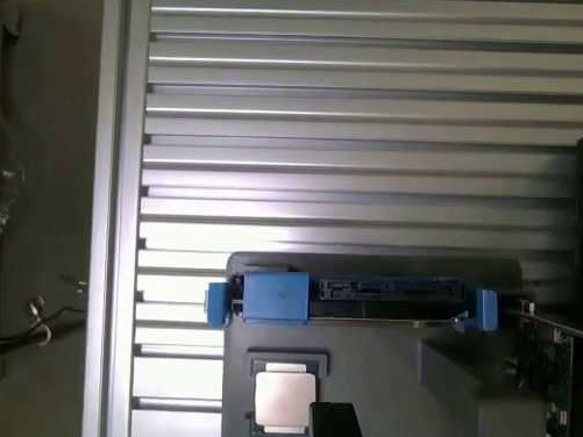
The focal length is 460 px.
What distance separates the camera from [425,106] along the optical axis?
0.35 m

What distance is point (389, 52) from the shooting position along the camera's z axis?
1.158 feet

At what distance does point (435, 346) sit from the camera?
0.31m

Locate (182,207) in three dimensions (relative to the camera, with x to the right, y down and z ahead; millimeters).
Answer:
(-83, -8, 348)

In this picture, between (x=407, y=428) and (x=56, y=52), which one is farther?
(x=56, y=52)

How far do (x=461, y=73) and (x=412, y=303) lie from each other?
23.5 cm

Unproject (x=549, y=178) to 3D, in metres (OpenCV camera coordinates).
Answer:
(0.194, -0.030, 0.341)

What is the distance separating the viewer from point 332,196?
34.5 centimetres

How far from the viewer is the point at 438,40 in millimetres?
353

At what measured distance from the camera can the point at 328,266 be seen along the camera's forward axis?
33.7cm

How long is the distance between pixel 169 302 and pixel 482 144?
0.26 metres

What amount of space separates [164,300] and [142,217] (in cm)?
6.5

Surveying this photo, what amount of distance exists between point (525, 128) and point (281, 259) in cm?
20.9

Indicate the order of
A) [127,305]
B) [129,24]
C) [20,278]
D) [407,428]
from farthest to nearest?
[20,278] → [129,24] → [127,305] → [407,428]

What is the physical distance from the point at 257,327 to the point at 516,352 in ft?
0.58

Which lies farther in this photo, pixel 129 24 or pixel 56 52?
pixel 56 52

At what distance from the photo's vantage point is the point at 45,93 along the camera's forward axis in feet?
4.03

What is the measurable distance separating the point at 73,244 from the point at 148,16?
0.96 m

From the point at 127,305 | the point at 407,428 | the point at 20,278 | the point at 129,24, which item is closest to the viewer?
the point at 407,428

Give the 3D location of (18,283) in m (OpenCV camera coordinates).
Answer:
(-0.710, 0.168, 1.180)

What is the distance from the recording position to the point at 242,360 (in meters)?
0.33

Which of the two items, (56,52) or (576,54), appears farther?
(56,52)

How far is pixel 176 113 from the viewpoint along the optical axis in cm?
35.7
